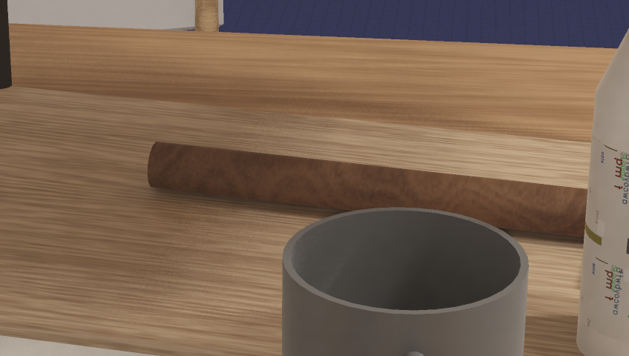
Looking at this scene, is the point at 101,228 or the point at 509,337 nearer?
the point at 509,337

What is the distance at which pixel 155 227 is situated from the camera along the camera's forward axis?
943 mm

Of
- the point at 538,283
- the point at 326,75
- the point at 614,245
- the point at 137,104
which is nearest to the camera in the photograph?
the point at 614,245

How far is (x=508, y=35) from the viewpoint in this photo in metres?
3.900

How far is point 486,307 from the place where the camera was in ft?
2.161

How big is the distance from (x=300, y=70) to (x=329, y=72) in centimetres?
1.9

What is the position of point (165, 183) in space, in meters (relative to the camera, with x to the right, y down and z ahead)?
(-0.078, 0.003, 0.974)

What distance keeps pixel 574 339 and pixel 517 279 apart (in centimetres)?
17.2

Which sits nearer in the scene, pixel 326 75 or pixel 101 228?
pixel 101 228

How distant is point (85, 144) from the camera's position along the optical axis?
3.423ft

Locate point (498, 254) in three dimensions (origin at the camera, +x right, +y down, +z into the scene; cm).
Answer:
(7.1, 3.0, 71.5)

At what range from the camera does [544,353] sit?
0.826 m

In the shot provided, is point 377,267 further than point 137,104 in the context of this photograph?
No

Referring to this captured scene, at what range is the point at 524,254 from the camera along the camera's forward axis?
0.695m

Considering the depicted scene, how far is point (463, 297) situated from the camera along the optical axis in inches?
28.99

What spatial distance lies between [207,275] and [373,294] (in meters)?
0.167

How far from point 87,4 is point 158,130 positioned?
1076mm

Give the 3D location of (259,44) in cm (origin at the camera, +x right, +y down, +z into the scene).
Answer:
(-3.7, -8.9, 122.9)

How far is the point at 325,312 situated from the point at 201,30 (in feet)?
4.972

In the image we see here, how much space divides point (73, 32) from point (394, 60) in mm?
219

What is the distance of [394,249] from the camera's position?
29.04 inches

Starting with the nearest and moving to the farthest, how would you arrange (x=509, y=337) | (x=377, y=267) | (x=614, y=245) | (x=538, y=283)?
(x=509, y=337)
(x=377, y=267)
(x=614, y=245)
(x=538, y=283)

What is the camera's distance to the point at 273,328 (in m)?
0.844
